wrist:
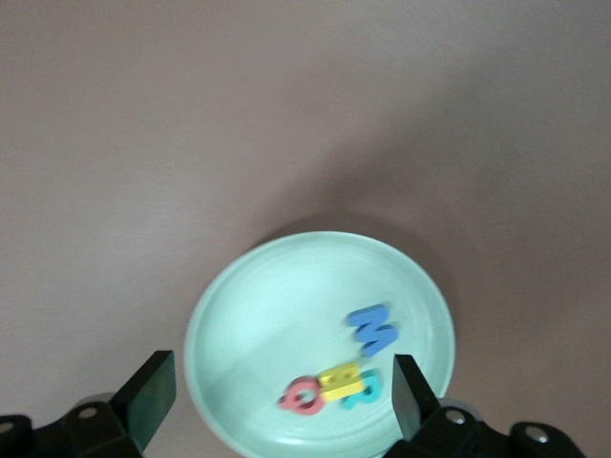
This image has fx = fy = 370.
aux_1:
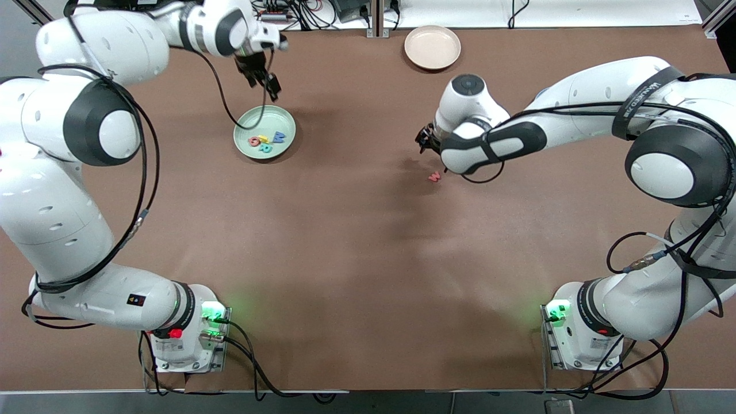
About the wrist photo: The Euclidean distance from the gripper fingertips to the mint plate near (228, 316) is 125mm.
